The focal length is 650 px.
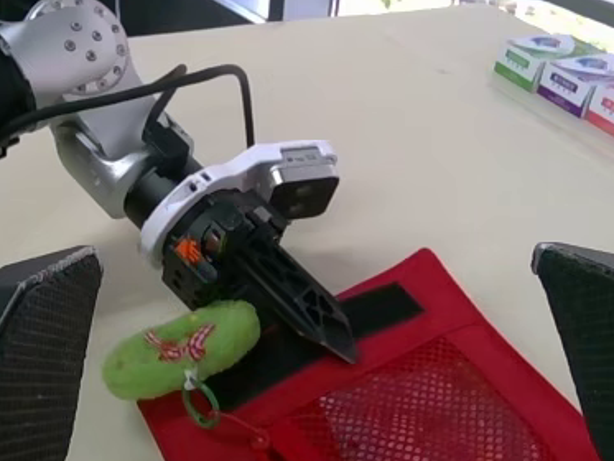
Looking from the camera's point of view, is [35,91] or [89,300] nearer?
[89,300]

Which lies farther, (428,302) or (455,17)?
(455,17)

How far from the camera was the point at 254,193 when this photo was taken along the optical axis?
0.339 meters

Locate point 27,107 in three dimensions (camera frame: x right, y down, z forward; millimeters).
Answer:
(-142, -62, 312)

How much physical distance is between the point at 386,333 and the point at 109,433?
5.78 inches

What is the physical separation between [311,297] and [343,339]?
0.027 meters

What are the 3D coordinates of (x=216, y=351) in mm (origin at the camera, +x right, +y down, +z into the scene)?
(-43, 57, 298)

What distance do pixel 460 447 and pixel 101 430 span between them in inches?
6.46

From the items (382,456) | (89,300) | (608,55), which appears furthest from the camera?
(608,55)

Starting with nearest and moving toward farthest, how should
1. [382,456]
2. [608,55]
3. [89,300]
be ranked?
[89,300] < [382,456] < [608,55]

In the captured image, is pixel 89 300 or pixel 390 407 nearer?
pixel 89 300

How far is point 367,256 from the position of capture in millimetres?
405

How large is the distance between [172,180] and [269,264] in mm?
72

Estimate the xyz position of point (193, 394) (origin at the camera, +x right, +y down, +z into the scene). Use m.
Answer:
(-0.054, 0.077, 0.298)

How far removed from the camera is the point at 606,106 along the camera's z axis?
588 mm

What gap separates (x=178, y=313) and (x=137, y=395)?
0.216 ft

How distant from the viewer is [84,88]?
0.332m

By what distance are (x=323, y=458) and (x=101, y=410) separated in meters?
0.107

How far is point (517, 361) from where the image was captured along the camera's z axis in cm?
33.8

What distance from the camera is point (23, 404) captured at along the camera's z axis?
0.069 metres

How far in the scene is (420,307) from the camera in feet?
1.167

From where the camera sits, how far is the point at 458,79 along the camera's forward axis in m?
0.660

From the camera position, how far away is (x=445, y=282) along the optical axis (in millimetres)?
372
